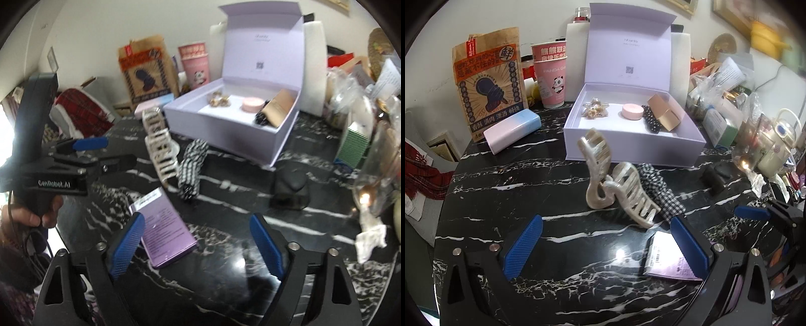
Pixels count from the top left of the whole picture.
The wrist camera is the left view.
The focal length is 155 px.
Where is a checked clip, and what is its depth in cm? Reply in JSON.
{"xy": [192, 165], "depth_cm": 19.6}
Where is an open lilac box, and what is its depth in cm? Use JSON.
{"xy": [225, 127], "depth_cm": 21.7}
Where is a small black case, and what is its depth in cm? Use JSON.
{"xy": [290, 185], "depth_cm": 14.1}
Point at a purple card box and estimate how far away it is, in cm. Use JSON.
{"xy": [163, 226], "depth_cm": 15.8}
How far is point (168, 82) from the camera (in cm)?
41.1
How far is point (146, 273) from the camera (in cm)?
13.6
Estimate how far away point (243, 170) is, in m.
0.213
